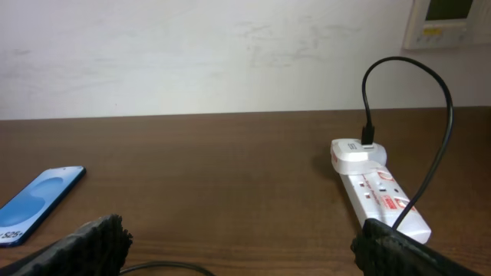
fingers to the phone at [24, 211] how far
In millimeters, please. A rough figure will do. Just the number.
399
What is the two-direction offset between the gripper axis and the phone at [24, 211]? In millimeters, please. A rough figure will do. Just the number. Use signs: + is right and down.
[-305, 166]
